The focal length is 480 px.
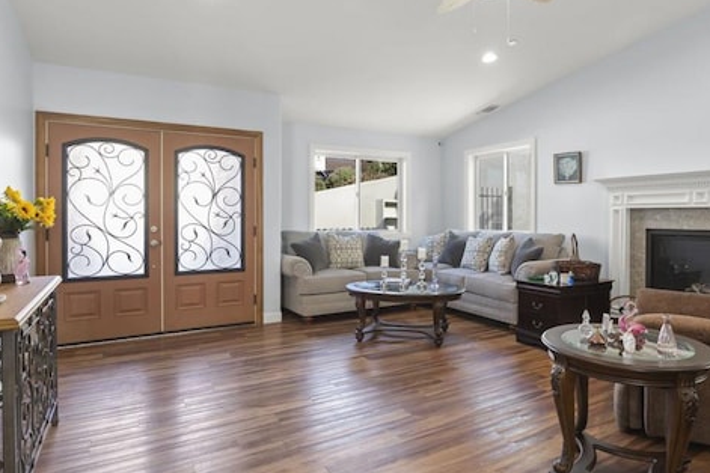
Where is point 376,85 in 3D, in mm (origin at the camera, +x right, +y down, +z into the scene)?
(241, -1659, 5155)

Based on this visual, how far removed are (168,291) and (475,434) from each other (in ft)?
11.4

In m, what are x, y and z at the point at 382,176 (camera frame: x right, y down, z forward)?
(0.41, -0.88, 6.96)

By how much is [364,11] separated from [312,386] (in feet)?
9.52

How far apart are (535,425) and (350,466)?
1.12 m

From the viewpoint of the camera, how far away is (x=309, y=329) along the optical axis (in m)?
5.05

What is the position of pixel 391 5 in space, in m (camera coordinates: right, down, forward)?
(0.29, -1.84, 3.71)

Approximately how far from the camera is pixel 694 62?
13.1 feet

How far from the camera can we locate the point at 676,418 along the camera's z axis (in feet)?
6.00

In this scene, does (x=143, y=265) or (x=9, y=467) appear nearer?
(x=9, y=467)

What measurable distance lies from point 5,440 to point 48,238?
3.12 meters

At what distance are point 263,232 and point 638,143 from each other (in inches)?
156

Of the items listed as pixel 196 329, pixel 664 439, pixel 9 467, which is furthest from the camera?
pixel 196 329

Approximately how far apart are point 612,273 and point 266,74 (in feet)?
13.2

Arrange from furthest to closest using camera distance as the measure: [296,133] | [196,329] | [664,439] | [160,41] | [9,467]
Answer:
[296,133] > [196,329] > [160,41] > [664,439] > [9,467]

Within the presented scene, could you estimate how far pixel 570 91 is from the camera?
5164 millimetres

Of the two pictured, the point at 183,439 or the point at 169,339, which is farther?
the point at 169,339

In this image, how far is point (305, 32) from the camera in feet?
13.3

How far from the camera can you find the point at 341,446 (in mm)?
2532

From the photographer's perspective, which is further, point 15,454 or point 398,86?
point 398,86

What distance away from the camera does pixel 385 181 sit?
6.99 m

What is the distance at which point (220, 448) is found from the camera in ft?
8.40

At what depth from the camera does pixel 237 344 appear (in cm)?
452
